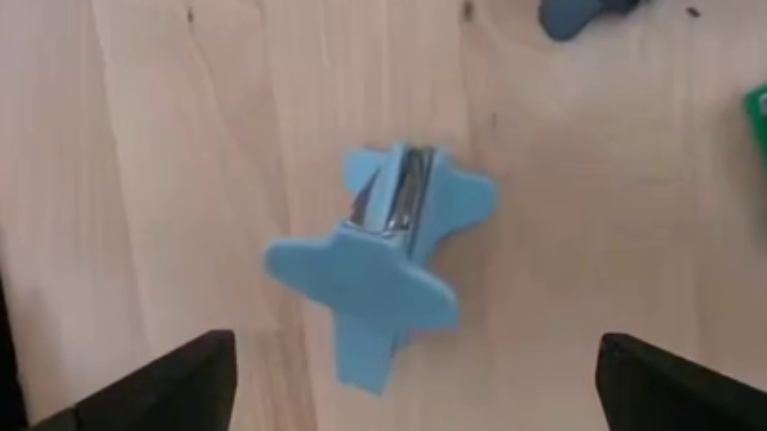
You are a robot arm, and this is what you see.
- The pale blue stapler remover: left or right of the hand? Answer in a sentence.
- Relative to my fingers, the pale blue stapler remover is on my left.
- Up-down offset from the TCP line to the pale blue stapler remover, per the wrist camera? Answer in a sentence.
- Aligning the fingers with the pale blue stapler remover, as seen in the wrist camera, takes a vertical move of 15mm up.
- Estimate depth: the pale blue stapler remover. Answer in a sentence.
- Along the camera's viewing axis, the pale blue stapler remover is 112mm out.
